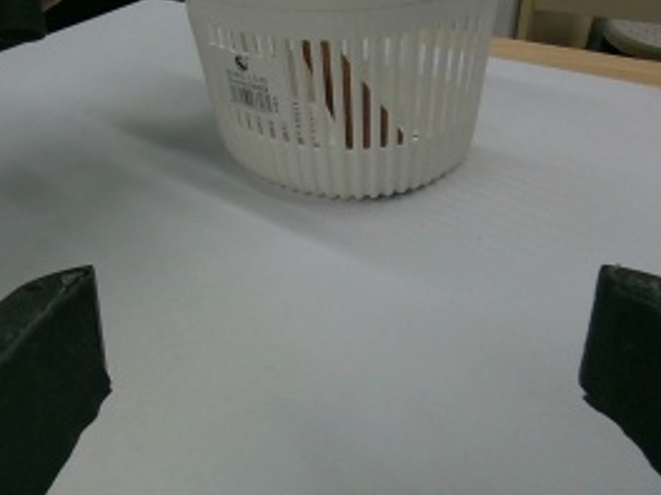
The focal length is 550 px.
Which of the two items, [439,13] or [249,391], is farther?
[439,13]

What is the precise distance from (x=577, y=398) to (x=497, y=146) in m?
0.167

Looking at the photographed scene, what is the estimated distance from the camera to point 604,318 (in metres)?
0.092

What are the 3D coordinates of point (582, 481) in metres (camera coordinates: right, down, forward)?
(0.073, 0.068, 0.162)

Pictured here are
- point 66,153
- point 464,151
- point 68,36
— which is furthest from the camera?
point 68,36

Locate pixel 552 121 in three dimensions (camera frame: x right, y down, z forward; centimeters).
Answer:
(13.0, -7.5, 33.1)

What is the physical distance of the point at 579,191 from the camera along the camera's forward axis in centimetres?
27.5

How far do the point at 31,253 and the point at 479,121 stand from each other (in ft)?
0.860

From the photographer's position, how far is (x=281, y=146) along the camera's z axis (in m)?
0.262

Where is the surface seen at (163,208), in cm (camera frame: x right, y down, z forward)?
(-8.8, -2.0, 28.2)

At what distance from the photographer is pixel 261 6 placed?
0.216 m

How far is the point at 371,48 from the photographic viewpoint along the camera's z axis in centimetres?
22.4

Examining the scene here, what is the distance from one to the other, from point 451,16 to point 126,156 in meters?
0.206

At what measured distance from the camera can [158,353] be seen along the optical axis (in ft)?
0.675

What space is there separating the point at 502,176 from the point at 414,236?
0.226ft

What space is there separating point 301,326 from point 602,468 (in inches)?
4.32

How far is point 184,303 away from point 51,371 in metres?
0.158

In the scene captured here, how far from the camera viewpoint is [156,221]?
274 mm

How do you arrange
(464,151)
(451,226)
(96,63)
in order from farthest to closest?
1. (96,63)
2. (464,151)
3. (451,226)

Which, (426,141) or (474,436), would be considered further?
(426,141)

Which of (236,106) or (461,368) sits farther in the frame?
(236,106)

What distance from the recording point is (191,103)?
383 mm

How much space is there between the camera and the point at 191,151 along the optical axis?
1.080 ft
